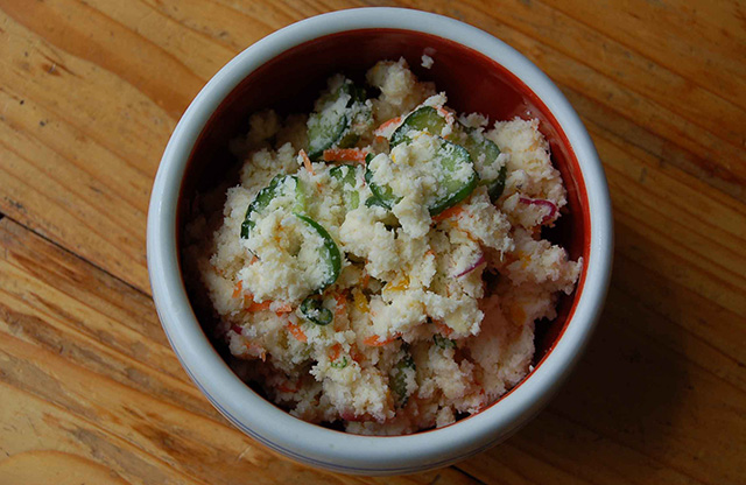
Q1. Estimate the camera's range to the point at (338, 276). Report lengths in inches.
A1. 13.6 inches.

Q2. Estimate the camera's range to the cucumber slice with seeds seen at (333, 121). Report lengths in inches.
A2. 14.7 inches.

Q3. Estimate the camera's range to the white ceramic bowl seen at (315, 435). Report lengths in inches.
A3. 13.1 inches.

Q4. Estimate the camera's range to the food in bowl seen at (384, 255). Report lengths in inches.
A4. 13.3 inches.

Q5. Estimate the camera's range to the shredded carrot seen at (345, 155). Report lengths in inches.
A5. 14.4 inches.

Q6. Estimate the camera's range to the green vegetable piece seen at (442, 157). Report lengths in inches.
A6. 13.8 inches.

